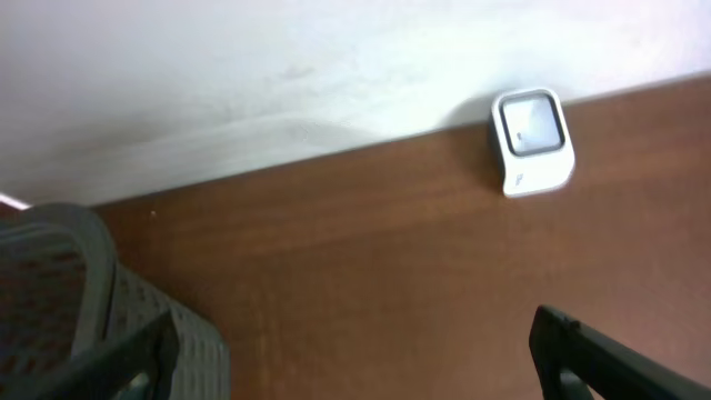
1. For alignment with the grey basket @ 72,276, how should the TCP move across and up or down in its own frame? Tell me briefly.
Move 10.1 in left and 5.1 in down.
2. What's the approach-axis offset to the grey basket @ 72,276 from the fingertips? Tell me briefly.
7.4 in ahead.
